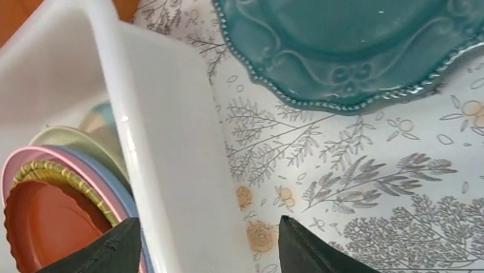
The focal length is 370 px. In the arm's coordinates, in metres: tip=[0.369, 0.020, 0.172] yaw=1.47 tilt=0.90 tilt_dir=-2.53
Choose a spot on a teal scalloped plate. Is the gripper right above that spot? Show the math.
Teal scalloped plate: at (344, 29)
Spot straight below the gripper: (353, 162)
Error right in the picture ≈ -0.009 m
Error up in the picture ≈ 0.091 m
Picture right, in the arm's axes = (cos(yaw), sin(yaw)) = (cos(1.47), sin(1.47)) = (0.101, 0.995)
Picture up, in the arm's axes = (-sin(yaw), cos(yaw)) = (-0.995, 0.101)
Move = error right · picture right + error up · picture up = -0.009 · (0.101, 0.995) + 0.091 · (-0.995, 0.101) = (-0.091, 0.000) m
Target = tip + move = (0.369, 0.020) + (-0.091, 0.000) = (0.278, 0.020) m
Distance to move = √((-0.091)² + 0.000²) = 0.091 m
Lined up (within 0.02 m)? 0.091 ≥ 0.02, so no
